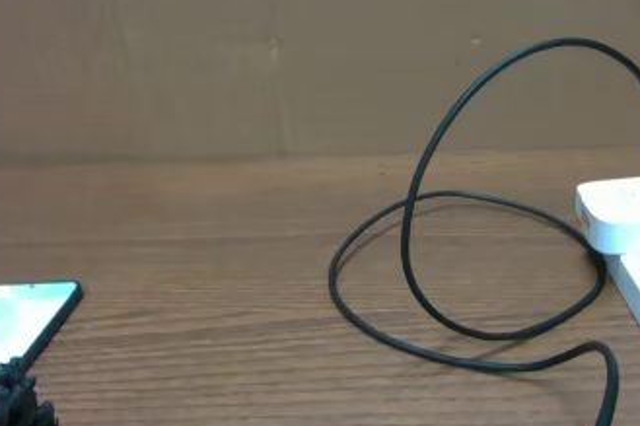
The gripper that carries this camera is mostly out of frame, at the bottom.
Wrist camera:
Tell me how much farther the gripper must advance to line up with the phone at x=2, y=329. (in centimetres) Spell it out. twenty-six centimetres
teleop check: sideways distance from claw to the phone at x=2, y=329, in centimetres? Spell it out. twenty-four centimetres to the left
